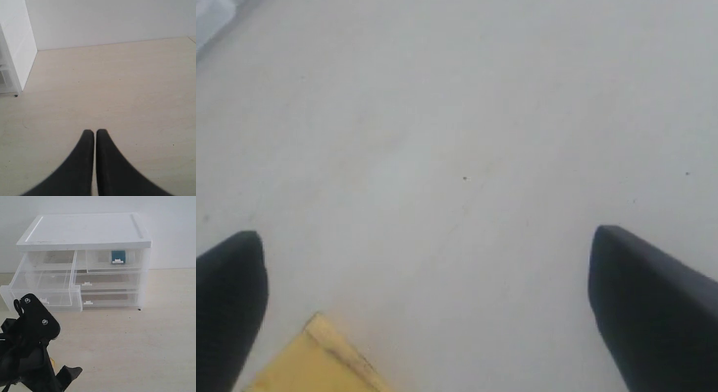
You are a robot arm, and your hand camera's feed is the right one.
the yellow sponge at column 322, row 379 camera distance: 7.8 inches
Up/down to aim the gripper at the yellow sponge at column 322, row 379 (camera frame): Down
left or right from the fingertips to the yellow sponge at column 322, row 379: Left
